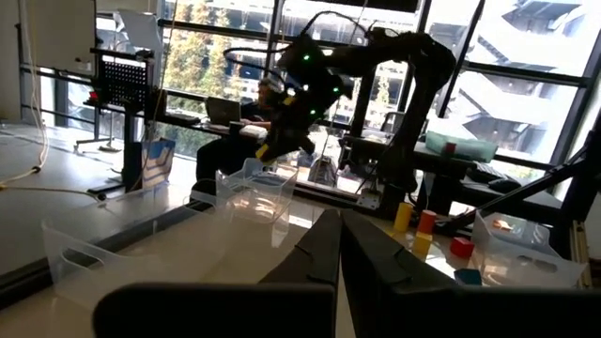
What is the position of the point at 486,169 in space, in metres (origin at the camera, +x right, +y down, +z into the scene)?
(0.692, -0.011, 1.138)

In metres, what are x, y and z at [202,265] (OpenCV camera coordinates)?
(-0.143, 0.131, 0.429)

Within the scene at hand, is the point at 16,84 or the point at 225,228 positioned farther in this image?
the point at 16,84

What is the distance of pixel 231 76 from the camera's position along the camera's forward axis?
3382mm

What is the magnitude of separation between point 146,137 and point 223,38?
1455 mm

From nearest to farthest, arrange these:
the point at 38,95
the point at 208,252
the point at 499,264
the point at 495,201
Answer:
the point at 208,252
the point at 499,264
the point at 495,201
the point at 38,95

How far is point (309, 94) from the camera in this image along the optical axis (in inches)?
22.03

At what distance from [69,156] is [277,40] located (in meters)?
2.608

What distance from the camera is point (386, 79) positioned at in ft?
9.257

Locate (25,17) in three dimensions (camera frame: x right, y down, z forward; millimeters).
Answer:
(-3129, -1750, 3406)

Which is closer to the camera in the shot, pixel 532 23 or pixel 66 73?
pixel 532 23

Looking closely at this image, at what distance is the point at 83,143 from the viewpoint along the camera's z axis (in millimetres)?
3493

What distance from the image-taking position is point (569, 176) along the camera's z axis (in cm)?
62.4

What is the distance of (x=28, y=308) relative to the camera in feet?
1.004

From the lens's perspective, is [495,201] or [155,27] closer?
[495,201]

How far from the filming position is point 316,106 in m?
0.566

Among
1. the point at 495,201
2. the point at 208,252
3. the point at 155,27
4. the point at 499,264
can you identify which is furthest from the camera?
the point at 155,27

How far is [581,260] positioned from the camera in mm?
565

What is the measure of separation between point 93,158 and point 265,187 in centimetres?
363.6

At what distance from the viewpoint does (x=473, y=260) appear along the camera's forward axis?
0.592 meters

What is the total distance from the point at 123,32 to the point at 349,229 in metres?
4.208

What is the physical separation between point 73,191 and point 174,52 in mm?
1855

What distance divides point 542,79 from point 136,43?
4161mm
